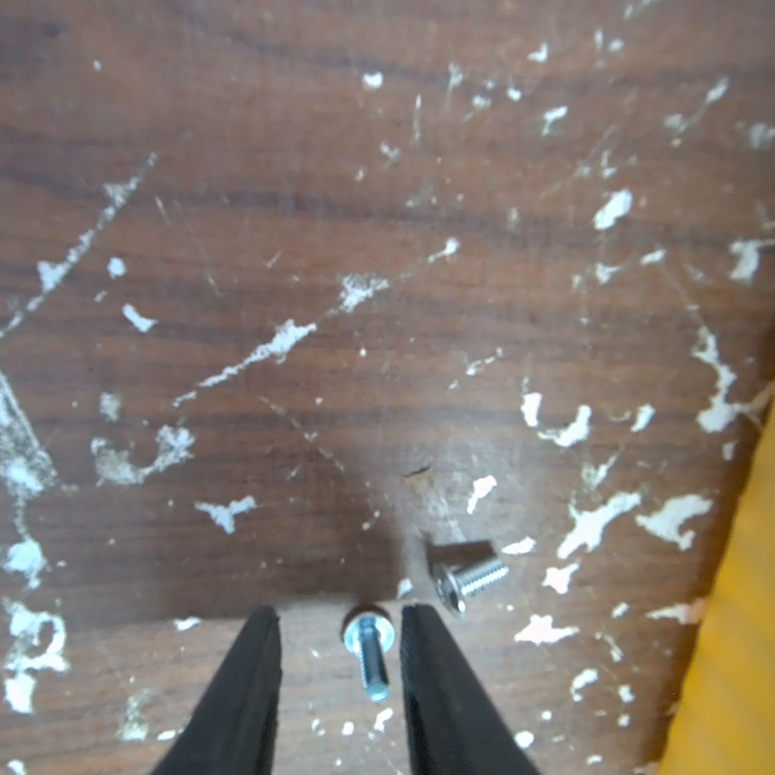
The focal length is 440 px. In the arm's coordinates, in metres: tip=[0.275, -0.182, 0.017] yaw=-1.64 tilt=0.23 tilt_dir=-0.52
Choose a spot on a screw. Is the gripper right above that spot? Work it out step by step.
Screw: at (367, 631)
Where the gripper would land: (331, 600)
Offset right in the picture ≈ 0.008 m
Offset up in the picture ≈ -0.005 m
Picture right, in the arm's axes = (cos(yaw), sin(yaw)) = (cos(-1.64), sin(-1.64)) = (-0.069, -0.998)
Picture up, in the arm's axes = (-sin(yaw), cos(yaw)) = (0.998, -0.069)
Move = offset right × picture right + offset up × picture up = 0.008 × (-0.069, -0.998) + (-0.005) × (0.998, -0.069) = (-0.006, -0.008) m
Target = tip + move = (0.275, -0.182) + (-0.006, -0.008) = (0.269, -0.190) m
Length of the move = √((-0.006)² + (-0.008)²) = 0.010 m
Lined up (within 0.02 m)? 0.010 < 0.02, so yes
